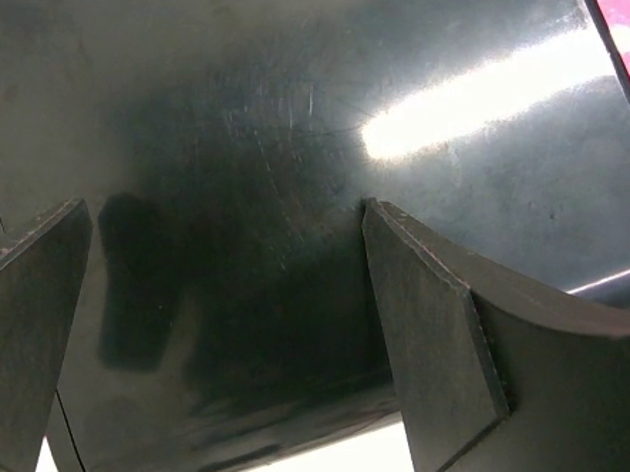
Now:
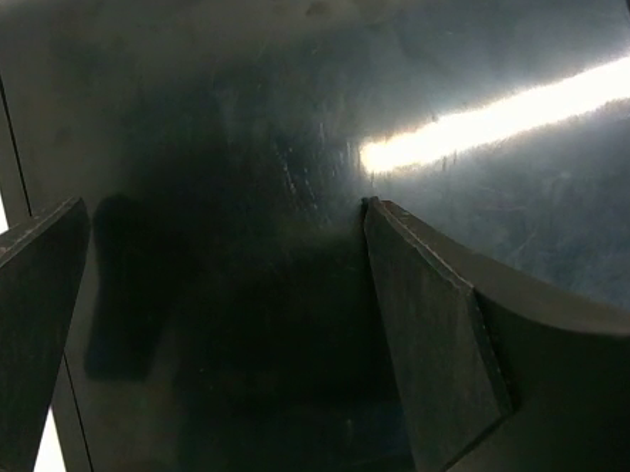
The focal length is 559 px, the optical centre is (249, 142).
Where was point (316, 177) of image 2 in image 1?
[258, 110]
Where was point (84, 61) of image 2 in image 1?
[25, 22]
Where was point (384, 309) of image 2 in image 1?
on the gripper
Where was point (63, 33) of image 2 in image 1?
out of view
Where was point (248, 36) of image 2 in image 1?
out of view
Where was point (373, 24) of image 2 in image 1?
out of view
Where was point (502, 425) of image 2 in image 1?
on the gripper
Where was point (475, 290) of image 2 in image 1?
on the gripper
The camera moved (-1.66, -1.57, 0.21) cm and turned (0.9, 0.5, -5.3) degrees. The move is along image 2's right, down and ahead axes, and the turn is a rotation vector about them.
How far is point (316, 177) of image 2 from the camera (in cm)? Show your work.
Match in image 1: (258, 110)
Lens distortion: small
With the camera's turn undone = (258, 110) rotated by (-0.9, -0.5, 5.3) degrees = (256, 120)
Parallax in x = 256 - 316 = -60 px
Pixels from centre = 256 - 249 = 7 px
Depth = (focal length * move right - pixels from centre * move ahead) / parallax = (559 * (-1.66) - 7 * 0.21) / (-60) = (-927.94 - 1.47) / (-60) = -929.41 / (-60) = 15.5 cm
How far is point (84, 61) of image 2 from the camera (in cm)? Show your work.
Match in image 1: (25, 22)
Lens distortion: small
With the camera's turn undone = (25, 22) rotated by (-0.9, -0.5, 5.3) degrees = (32, 10)
Parallax in x = 32 - 84 = -52 px
Pixels from centre = 32 - 249 = -217 px
Depth = (focal length * move right - pixels from centre * move ahead) / parallax = (559 * (-1.66) - (-217) * 0.21) / (-52) = (-927.94 - (-45.57)) / (-52) = -882.37 / (-52) = 17.0 cm
